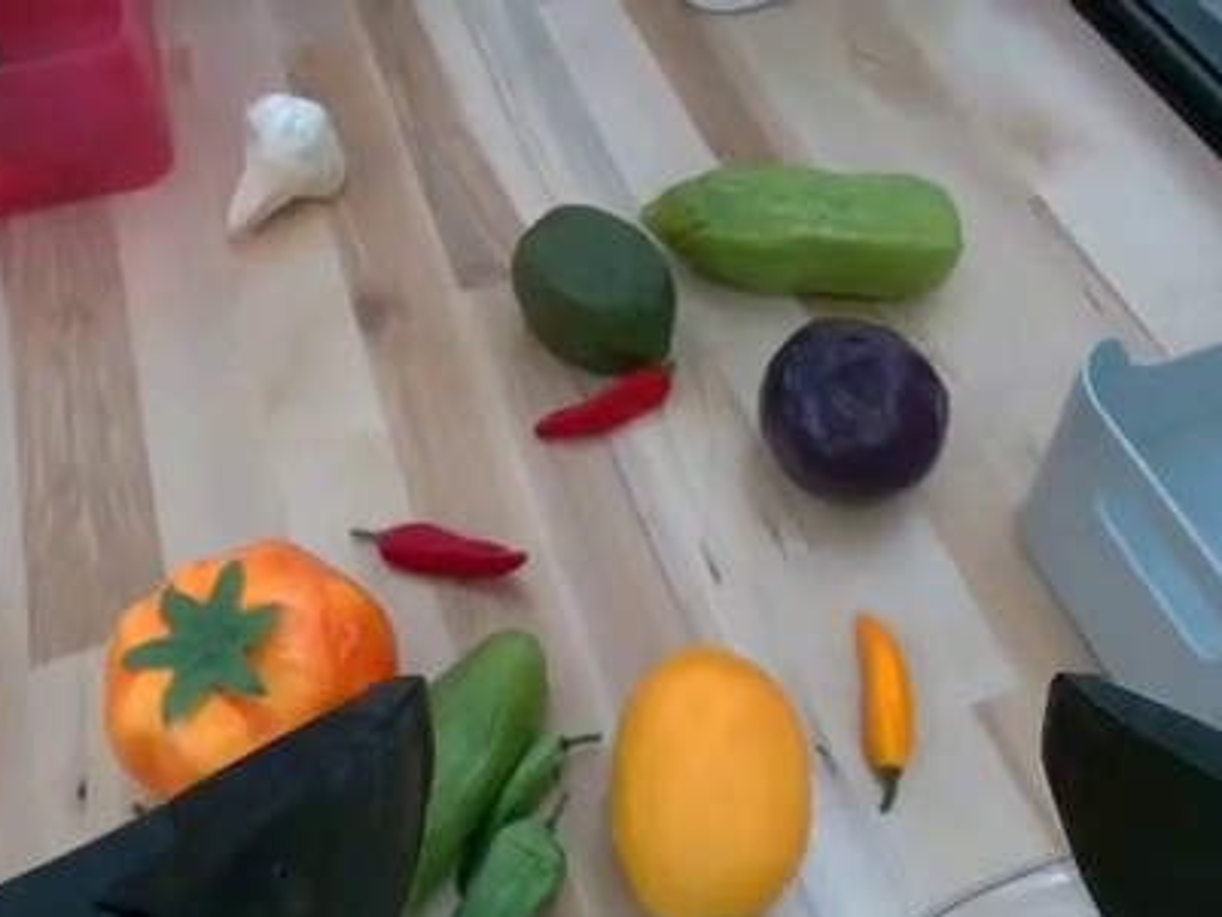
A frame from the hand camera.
### Grasp planning: width of the purple round?
~6.3 cm.

### Tell me: the green cucumber or the purple round, which is nearer the camera?
The purple round.

### Tell me: the orange tomato or the white garlic, which is nearer the camera?
The orange tomato.

### Of the dark avocado and the lemon, which sits deeper in the scene?
The dark avocado.

